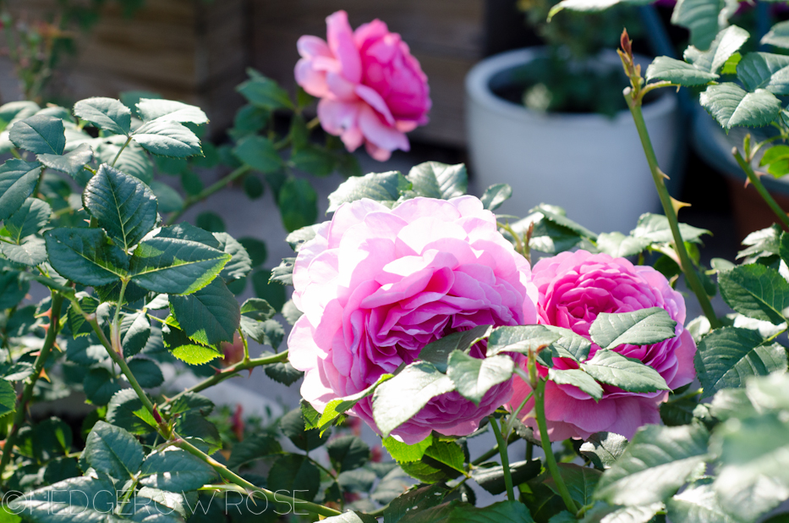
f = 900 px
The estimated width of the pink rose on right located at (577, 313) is 8cm.
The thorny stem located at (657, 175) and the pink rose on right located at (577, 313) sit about 8cm from each other.
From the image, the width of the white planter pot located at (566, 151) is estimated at 32cm.
